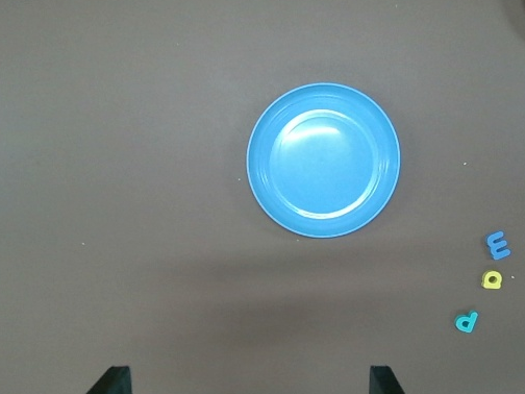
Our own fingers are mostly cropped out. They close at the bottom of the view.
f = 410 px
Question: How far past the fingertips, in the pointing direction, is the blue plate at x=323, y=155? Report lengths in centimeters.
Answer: about 38.3 centimeters

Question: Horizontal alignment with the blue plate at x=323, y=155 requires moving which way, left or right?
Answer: right

